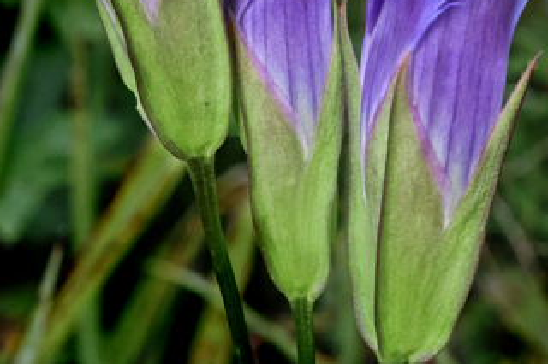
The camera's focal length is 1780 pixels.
depth of the spot at pixel column 379, row 293
Report lengths in millimeters. Format: JSON Answer: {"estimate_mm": 168}
Depth to the spot at pixel column 473, row 28, please. Report lengths in millimeters. Format: JSON Answer: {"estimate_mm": 171}
Give me the range from the camera to the green sepal seen at column 357, row 197. Report lengths in millimeters. Format: JSON Answer: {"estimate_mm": 173}
